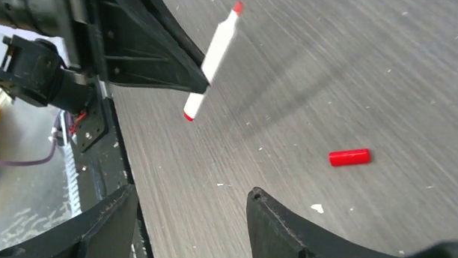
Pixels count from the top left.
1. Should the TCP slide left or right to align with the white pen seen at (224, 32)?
It's right for the white pen seen at (224, 32).
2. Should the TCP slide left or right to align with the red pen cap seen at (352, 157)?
It's right for the red pen cap seen at (352, 157).
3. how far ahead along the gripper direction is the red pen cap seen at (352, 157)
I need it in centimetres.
Close to 8.5 centimetres.
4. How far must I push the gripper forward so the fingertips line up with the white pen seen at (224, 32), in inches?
Approximately 4.7 inches.
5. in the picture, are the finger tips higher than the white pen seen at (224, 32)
No.
